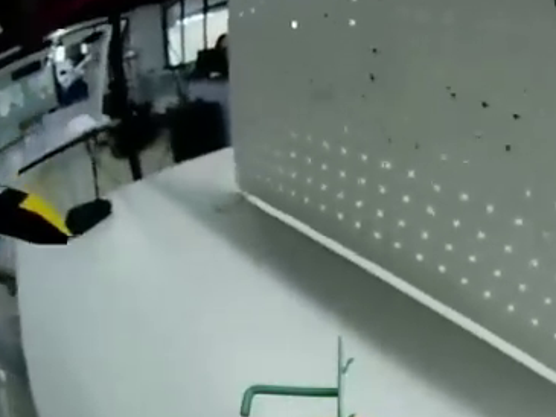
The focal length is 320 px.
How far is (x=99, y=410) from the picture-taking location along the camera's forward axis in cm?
21.1

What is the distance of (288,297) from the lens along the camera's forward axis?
0.318m

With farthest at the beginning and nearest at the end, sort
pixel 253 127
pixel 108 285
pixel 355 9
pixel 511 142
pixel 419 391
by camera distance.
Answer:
1. pixel 253 127
2. pixel 108 285
3. pixel 355 9
4. pixel 419 391
5. pixel 511 142

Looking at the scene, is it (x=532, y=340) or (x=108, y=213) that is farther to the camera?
(x=108, y=213)

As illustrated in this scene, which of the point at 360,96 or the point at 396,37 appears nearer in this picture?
the point at 396,37

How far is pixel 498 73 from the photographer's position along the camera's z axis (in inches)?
6.86

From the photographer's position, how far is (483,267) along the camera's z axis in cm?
23.1

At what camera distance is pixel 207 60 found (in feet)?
9.129

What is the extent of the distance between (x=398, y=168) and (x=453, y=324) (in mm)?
162

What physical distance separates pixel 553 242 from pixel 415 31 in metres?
0.197

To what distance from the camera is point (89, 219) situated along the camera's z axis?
47.7cm

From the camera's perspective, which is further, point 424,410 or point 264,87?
point 264,87

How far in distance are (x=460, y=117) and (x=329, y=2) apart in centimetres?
16.9

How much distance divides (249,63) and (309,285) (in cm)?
28.9

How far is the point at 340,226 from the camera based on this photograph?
362mm

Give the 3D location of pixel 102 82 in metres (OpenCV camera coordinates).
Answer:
(-0.454, -0.336, 0.694)

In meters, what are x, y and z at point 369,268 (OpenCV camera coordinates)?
(0.102, 0.066, 0.345)

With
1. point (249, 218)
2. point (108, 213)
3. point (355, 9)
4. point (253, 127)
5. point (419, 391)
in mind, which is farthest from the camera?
point (108, 213)

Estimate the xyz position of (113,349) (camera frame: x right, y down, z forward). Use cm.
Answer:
(-17.1, 12.8, 27.1)

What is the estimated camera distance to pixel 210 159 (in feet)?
2.271

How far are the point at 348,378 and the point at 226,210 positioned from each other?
31.7 cm

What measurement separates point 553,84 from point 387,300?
25.3cm

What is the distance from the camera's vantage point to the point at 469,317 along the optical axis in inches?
10.01
